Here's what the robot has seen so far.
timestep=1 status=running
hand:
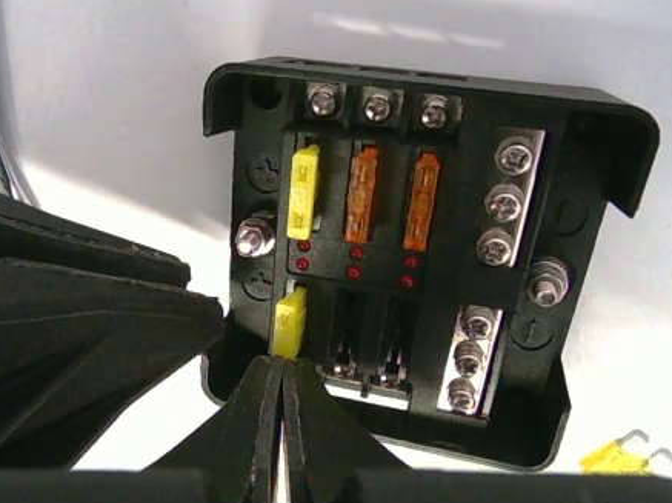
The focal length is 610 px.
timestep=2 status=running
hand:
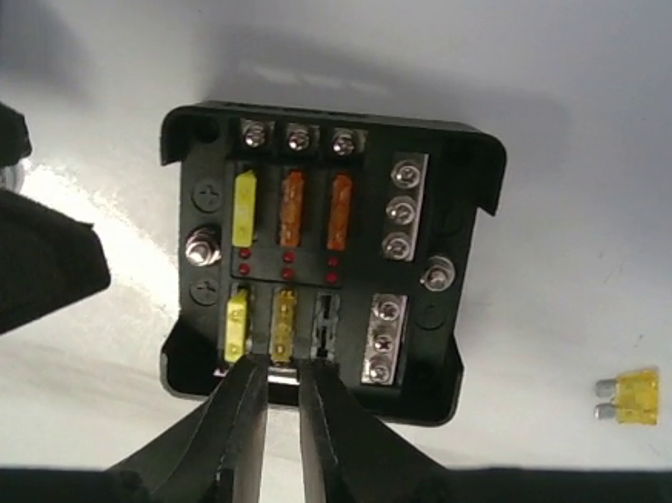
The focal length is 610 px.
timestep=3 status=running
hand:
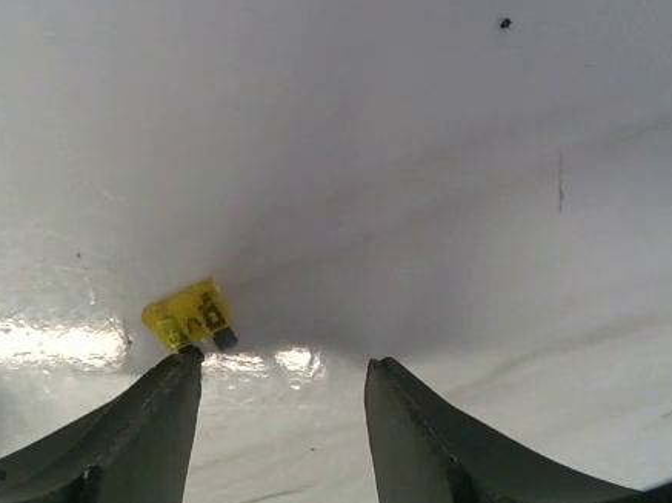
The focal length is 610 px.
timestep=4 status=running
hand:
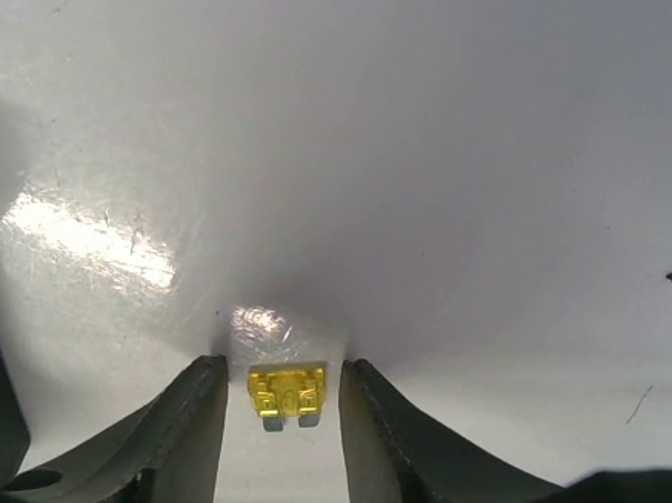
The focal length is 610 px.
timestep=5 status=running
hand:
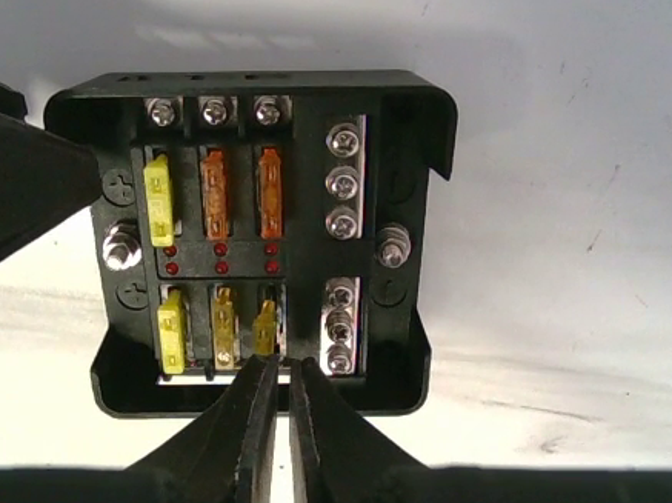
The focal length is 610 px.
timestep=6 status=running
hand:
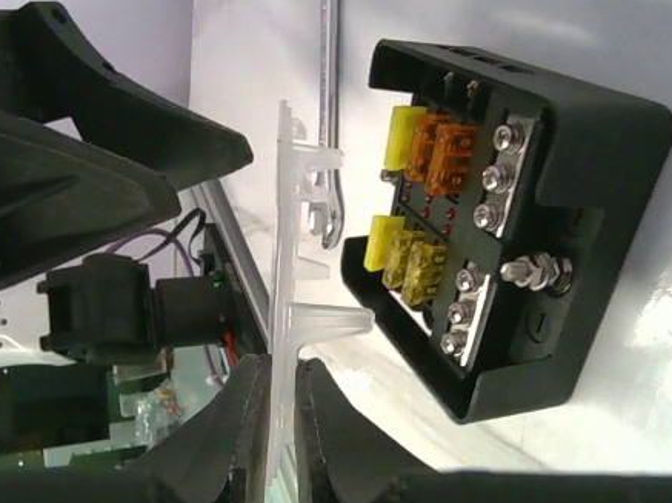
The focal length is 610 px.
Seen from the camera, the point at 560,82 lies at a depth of 15.5 cm.
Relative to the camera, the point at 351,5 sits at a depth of 28.9 cm.
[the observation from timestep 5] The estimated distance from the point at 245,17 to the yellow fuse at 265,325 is 7.5 cm.
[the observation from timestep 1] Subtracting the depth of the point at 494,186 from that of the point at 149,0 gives 2.8 cm.
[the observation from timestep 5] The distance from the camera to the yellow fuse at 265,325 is 14.9 cm.
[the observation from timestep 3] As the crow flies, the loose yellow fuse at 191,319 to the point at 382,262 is 4.8 cm.
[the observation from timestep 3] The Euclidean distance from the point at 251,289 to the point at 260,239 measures 1.3 cm.
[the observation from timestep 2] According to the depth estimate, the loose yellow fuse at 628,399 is 21.3 cm from the camera.
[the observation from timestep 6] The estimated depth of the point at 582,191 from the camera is 13.8 cm.
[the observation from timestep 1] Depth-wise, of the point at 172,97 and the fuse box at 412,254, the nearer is the fuse box at 412,254.
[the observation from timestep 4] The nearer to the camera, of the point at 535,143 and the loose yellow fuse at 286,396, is the point at 535,143.
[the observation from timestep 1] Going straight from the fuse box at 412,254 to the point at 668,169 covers 6.4 cm.
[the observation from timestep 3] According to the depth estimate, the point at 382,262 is 14.7 cm from the camera.
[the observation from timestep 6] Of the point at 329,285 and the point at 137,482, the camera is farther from the point at 329,285.
